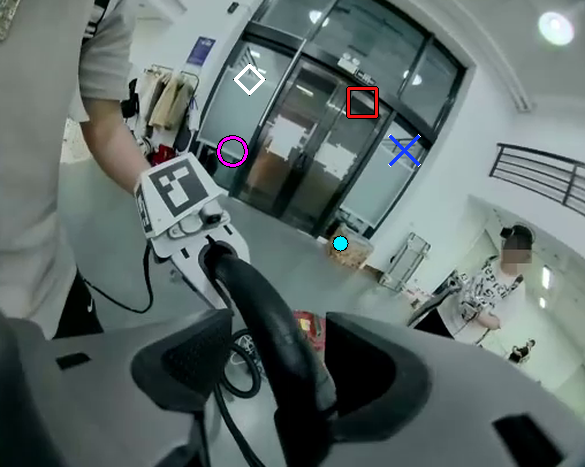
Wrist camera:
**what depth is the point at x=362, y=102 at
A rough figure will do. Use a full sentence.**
By my estimate, the point at x=362, y=102 is 2.3 m from the camera.

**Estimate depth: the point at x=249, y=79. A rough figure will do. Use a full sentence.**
The point at x=249, y=79 appears at a camera distance of 2.1 m.

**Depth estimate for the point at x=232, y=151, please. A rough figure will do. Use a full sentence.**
The camera is separated from the point at x=232, y=151 by 2.6 m.

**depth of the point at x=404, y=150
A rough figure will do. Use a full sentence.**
The point at x=404, y=150 is at a depth of 2.7 m.

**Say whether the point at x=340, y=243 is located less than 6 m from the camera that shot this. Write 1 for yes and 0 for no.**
1

